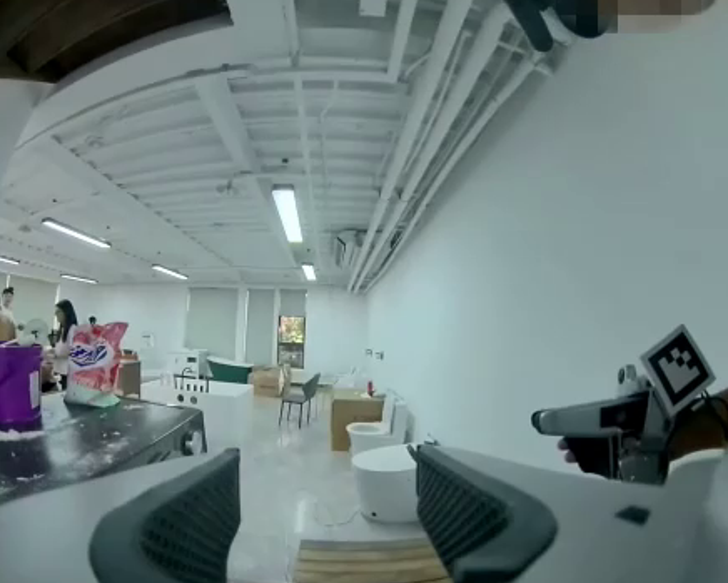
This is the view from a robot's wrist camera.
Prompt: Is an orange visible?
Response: no

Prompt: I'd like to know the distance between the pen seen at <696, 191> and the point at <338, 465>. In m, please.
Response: This image doesn't seem to have a pen in it.

